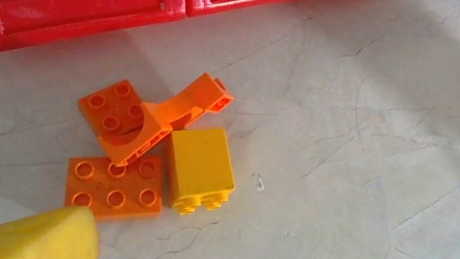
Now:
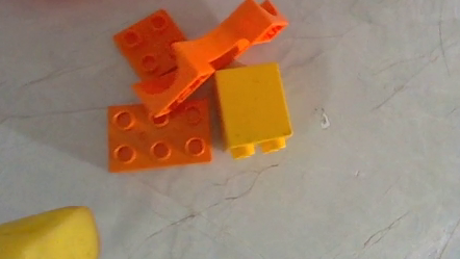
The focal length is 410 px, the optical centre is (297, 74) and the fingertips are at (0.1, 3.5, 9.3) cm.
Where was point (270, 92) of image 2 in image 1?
[217, 151]
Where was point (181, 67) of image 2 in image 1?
[146, 122]
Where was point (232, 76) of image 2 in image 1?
[186, 136]
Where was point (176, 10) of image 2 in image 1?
[137, 83]
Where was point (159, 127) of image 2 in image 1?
[116, 178]
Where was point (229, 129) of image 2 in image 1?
[180, 181]
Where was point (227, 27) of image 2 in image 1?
[184, 96]
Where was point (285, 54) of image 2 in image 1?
[229, 126]
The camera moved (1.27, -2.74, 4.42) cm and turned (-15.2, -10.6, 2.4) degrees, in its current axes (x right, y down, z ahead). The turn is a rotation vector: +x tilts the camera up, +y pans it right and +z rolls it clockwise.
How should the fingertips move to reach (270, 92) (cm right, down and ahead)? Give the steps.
Match in image 1: (217, 151)
Lens distortion: small
With the camera's turn undone = (217, 151) rotated by (15.2, 10.6, -2.4) degrees = (296, 42)
Disparity in y = 42 − 92 = -50 px
Pixels from centre = 42 − 74 = -32 px
Depth = (focal length × move down − pixels from centre × move ahead) ÷ disparity = (410 × (-2.74) − (-32) × 4.42) ÷ (-50) = (-1123.4 − (-141.44)) ÷ (-50) = -981.96 ÷ (-50) = 19.6 cm
Right of the camera = (x − centre x) × depth ÷ focal length = (270 − 297) × 19.6 ÷ 410 = -1.3 cm
Down from the camera = (y − centre y) × depth ÷ focal length = (92 − 74) × 19.6 ÷ 410 = 0.9 cm
From the fingertips = (right, down, depth) − fingertips = (-1.3, 0.9, 19.6) − (0.1, 3.5, 9.3) = (-1.4, -2.6, 10.3) cm
Between the fingers? no
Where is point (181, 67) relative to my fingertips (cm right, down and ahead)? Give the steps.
Match in image 1: (146, 122)
Lens distortion: small
With the camera's turn undone = (146, 122) rotated by (15.2, 10.6, -2.4) degrees = (227, 17)
Disparity in y = 17 − 67 = -50 px
Pixels from centre = 17 − 74 = -57 px
Depth = (focal length × move down − pixels from centre × move ahead) ÷ disparity = (410 × (-2.74) − (-57) × 4.42) ÷ (-50) = (-1123.4 − (-251.94)) ÷ (-50) = -871.46 ÷ (-50) = 17.4 cm
Right of the camera = (x − centre x) × depth ÷ focal length = (181 − 297) × 17.4 ÷ 410 = -4.9 cm
Down from the camera = (y − centre y) × depth ÷ focal length = (67 − 74) × 17.4 ÷ 410 = -0.3 cm
From the fingertips = (right, down, depth) − fingertips = (-4.9, -0.3, 17.4) − (0.1, 3.5, 9.3) = (-5.0, -3.8, 8.1) cm
Between the fingers? no
